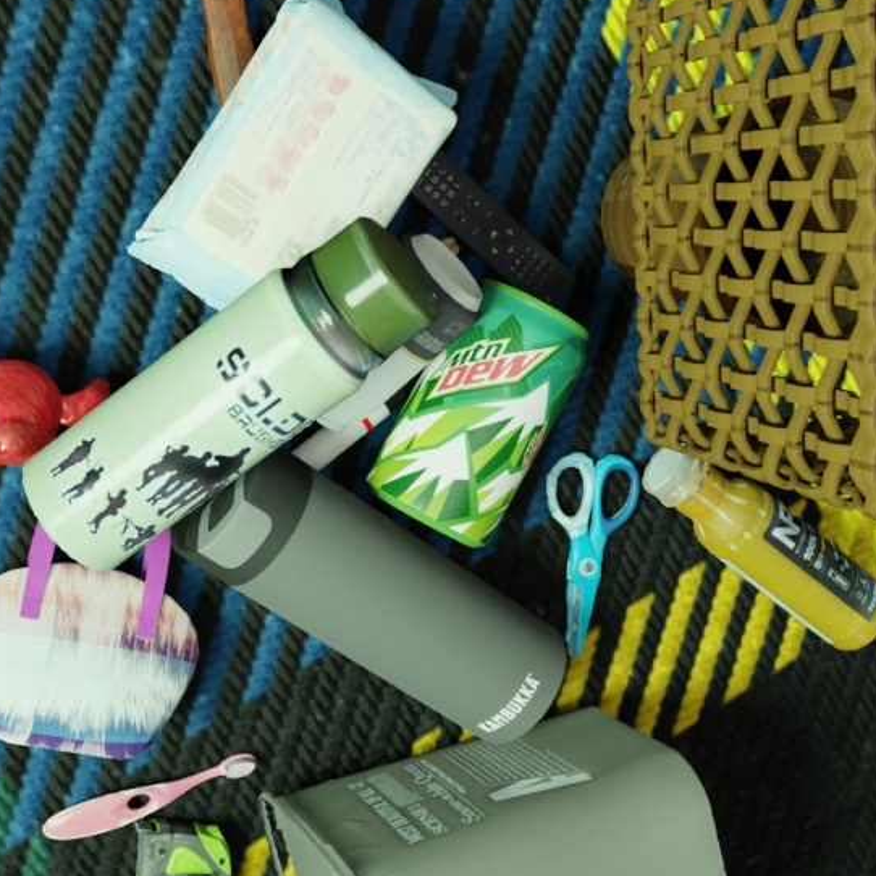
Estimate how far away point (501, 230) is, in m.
0.896
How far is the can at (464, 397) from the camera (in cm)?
88.4
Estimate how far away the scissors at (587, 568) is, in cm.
95.5
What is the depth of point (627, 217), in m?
0.794
